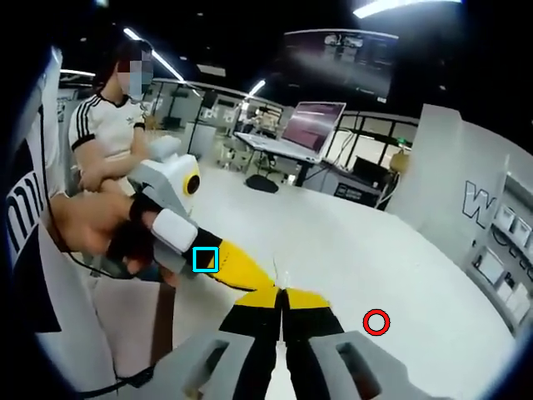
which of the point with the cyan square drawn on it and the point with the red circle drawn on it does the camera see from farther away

point with the red circle drawn on it

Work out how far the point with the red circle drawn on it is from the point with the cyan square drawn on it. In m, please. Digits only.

0.24

